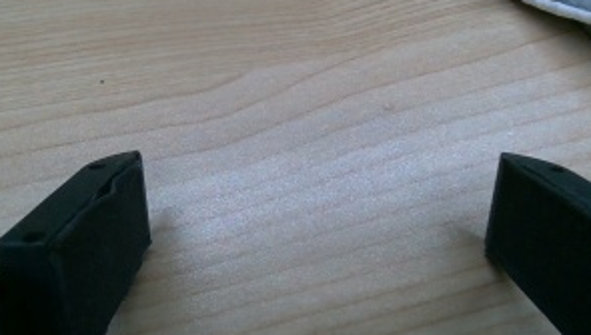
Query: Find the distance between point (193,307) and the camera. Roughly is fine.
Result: 10 cm
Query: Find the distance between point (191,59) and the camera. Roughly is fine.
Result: 13 cm
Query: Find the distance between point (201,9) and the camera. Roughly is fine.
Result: 13 cm
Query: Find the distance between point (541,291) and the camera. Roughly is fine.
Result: 8 cm
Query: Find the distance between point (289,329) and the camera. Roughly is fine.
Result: 9 cm
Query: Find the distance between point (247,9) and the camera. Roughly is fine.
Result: 14 cm
